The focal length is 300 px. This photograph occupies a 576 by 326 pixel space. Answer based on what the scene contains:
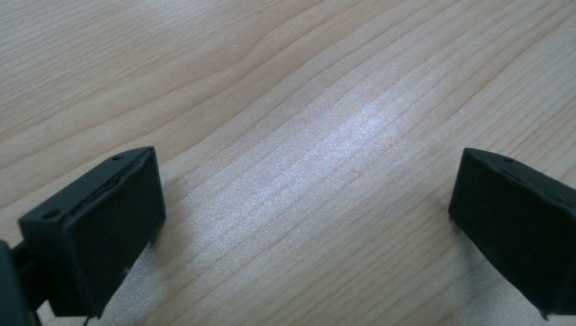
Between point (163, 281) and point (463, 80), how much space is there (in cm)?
13.9

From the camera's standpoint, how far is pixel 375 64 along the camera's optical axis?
0.413 feet

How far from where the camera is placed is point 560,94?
0.406 feet

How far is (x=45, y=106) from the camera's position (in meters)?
0.114

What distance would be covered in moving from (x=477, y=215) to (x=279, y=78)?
0.279 feet

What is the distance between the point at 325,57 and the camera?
0.126m

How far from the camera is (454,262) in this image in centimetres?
9.9

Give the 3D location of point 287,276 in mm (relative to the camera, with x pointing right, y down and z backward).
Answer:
(0, 37, -95)

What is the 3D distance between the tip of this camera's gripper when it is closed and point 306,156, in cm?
0.5

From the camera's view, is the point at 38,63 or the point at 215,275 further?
the point at 38,63

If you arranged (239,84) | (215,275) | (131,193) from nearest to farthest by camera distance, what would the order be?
(131,193), (215,275), (239,84)

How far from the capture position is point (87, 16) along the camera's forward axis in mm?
131

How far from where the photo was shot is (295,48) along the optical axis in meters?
0.128

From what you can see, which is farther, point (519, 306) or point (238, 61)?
point (238, 61)

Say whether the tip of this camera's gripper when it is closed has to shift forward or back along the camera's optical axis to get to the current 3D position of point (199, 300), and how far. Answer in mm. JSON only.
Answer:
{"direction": "back", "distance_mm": 20}

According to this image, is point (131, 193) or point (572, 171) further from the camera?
point (572, 171)

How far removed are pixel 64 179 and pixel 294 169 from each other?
0.081 meters

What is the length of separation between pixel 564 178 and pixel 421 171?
0.055 m

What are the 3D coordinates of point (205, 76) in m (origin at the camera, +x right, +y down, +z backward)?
(-0.034, -0.036, -0.121)

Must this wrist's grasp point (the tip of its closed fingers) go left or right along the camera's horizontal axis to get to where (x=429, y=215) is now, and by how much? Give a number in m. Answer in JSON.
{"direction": "right", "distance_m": 0.040}

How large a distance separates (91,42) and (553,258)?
0.170 metres

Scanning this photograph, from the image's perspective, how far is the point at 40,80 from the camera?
4.66 inches

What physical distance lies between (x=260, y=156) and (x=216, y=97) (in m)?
0.031

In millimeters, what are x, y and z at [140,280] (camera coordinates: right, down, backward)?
(-47, 37, -94)

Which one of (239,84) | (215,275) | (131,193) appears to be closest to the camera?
(131,193)

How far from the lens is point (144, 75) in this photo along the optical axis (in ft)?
0.395

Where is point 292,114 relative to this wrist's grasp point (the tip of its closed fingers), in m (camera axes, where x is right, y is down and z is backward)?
(-0.008, -0.021, -0.004)
